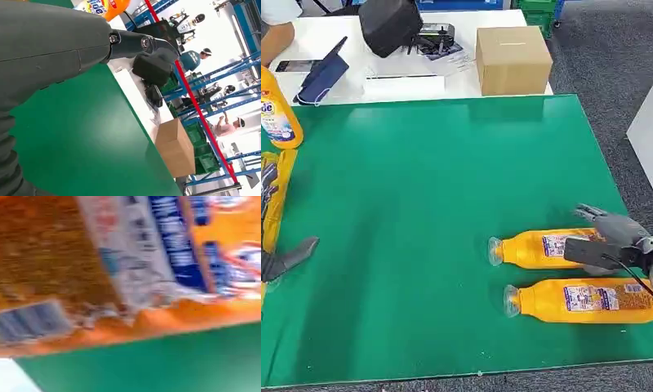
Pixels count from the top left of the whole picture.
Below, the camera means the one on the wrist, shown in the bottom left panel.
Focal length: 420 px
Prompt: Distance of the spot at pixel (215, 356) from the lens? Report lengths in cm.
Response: around 24.6cm

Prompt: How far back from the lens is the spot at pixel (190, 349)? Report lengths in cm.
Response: around 24.8cm

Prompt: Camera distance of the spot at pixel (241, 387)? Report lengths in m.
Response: around 0.258m

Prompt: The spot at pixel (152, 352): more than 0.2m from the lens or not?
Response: yes

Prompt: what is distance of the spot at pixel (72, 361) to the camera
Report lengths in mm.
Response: around 291mm

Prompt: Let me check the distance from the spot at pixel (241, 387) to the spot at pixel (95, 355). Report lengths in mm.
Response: around 98mm

